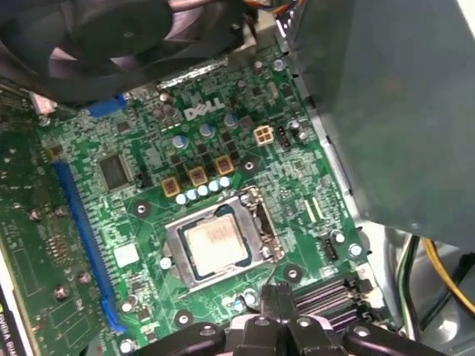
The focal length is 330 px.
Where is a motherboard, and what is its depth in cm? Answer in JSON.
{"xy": [198, 192], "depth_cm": 21.1}
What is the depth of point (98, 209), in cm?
21.2
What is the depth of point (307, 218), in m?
0.21
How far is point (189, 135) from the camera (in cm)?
21.7
